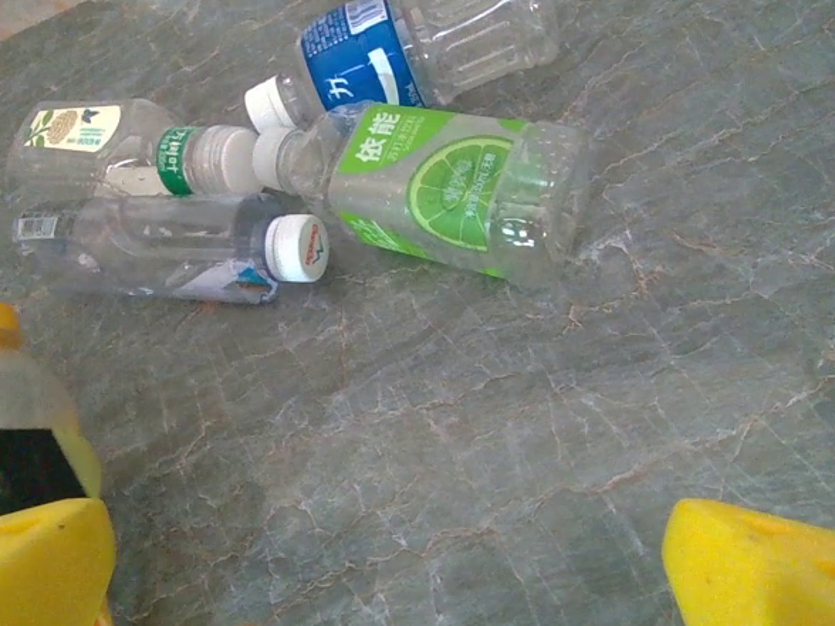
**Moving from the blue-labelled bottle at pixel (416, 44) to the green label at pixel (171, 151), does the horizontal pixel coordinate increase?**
No

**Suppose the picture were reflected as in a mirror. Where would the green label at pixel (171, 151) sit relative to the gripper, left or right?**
Right

